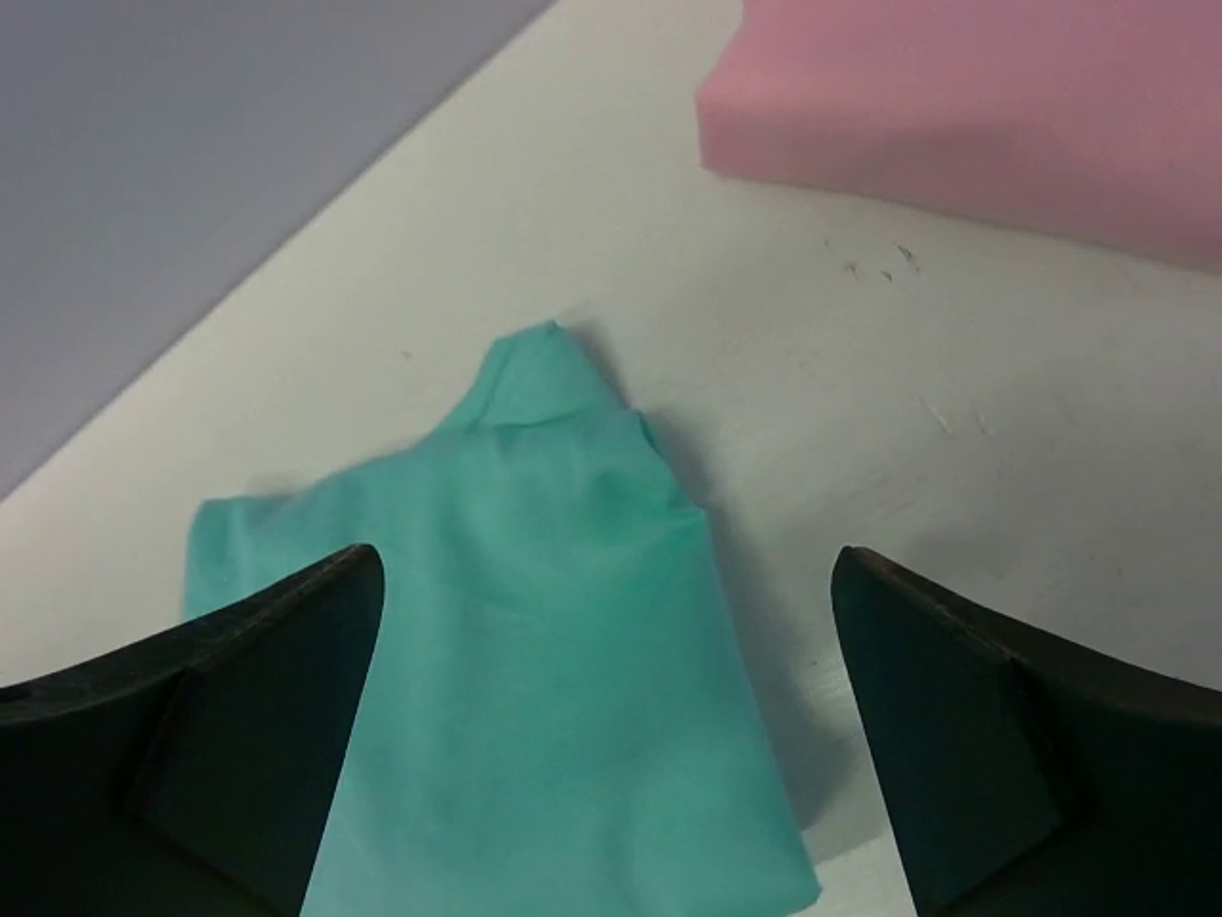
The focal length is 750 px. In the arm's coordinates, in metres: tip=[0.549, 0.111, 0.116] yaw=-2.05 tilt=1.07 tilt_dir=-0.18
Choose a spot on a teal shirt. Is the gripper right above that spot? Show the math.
Teal shirt: at (516, 669)
Where the gripper would land: (748, 550)
Offset right in the picture ≈ -0.067 m
Offset up in the picture ≈ -0.038 m
Picture right, in the arm's axes = (cos(yaw), sin(yaw)) = (cos(-2.05), sin(-2.05)) = (-0.461, -0.887)
Picture up, in the arm's axes = (-sin(yaw), cos(yaw)) = (0.887, -0.461)
Move = offset right · picture right + offset up · picture up = -0.067 · (-0.461, -0.887) + (-0.038) · (0.887, -0.461) = (-0.003, 0.077) m
New position = tip + move = (0.549, 0.111) + (-0.003, 0.077) = (0.546, 0.188) m
Length of the move = √((-0.003)² + 0.077²) = 0.077 m
Lined up (within 0.02 m)? 0.077 ≥ 0.02, so no
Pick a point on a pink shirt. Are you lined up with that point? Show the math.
Pink shirt: at (993, 115)
Where the gripper would land: (748, 550)
Offset right in the picture ≈ 0.076 m
Offset up in the picture ≈ 0.109 m
Picture right, in the arm's axes = (cos(yaw), sin(yaw)) = (cos(-2.05), sin(-2.05)) = (-0.461, -0.887)
Picture up, in the arm's axes = (-sin(yaw), cos(yaw)) = (0.887, -0.461)
Move = offset right · picture right + offset up · picture up = 0.076 · (-0.461, -0.887) + 0.109 · (0.887, -0.461) = (0.062, -0.118) m
New position = tip + move = (0.549, 0.111) + (0.062, -0.118) = (0.611, -0.007) m
Length of the move = √(0.062² + (-0.118)²) = 0.133 m
Lined up (within 0.02 m)? 0.133 ≥ 0.02, so no
